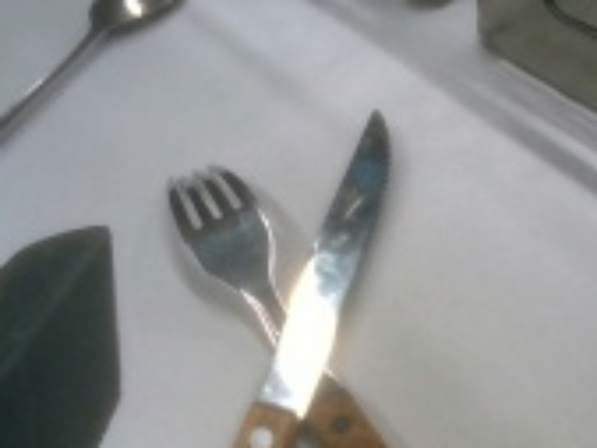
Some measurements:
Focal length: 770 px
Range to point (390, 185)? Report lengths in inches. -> Approx. 10 in.
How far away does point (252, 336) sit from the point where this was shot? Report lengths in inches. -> Approx. 8 in.
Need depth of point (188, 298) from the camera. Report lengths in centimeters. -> Approx. 23 cm.
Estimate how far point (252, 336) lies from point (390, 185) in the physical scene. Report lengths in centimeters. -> Approx. 7 cm.
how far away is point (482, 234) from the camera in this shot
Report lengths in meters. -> Approx. 0.22 m.
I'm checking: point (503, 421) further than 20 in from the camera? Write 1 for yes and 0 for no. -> 0
